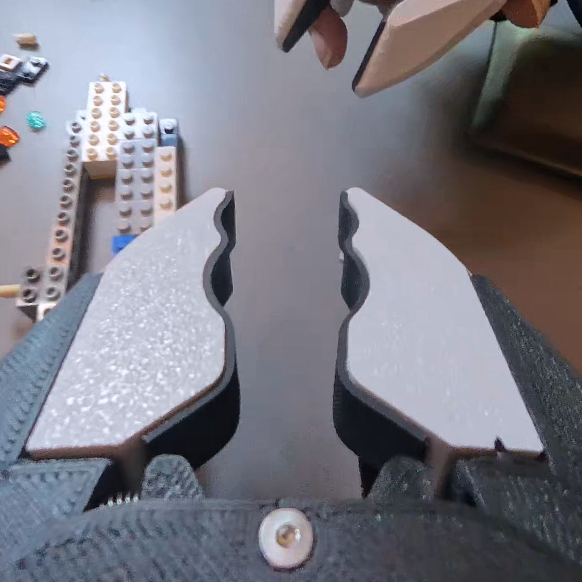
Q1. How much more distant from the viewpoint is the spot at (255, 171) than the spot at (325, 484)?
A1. 48 millimetres.

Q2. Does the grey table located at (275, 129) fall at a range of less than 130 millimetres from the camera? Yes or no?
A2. No.

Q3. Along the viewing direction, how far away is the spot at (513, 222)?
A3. 207 millimetres.

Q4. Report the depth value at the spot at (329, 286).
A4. 188 millimetres.

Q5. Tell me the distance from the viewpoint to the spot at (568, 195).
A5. 215 millimetres.

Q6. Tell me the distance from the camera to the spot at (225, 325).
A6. 83 millimetres.

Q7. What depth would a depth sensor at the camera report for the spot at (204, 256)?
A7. 99 millimetres.

